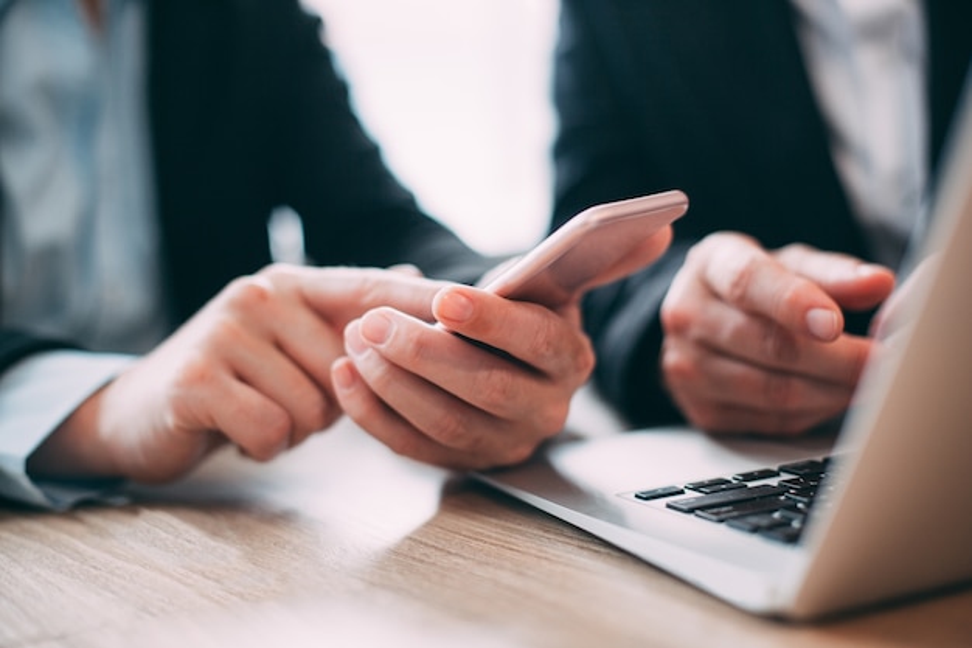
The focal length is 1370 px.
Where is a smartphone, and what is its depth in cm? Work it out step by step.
Pixel: (586, 249)
Endpoints: (497, 294), (683, 195)
Span in the image = sqrt((683 - 497)^2 + (294 - 195)^2) = 211 px
True span ≈ 10.0 cm
Distance from the camera = focal length * true span / span in the image = 1370 * 10.0 / 211 = 64.9 cm
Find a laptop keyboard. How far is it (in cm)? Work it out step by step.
Pixel: (752, 498)
Endpoints: (629, 494), (828, 493)
Span in the image = sqrt((828 - 629)^2 + (494 - 493)^2) = 199 px
True span ≈ 9.0 cm
Distance from the camera = focal length * true span / span in the image = 1370 * 9.0 / 199 = 62.0 cm
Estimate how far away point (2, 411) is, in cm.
80.7
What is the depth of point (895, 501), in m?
0.511
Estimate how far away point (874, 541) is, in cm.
51.0
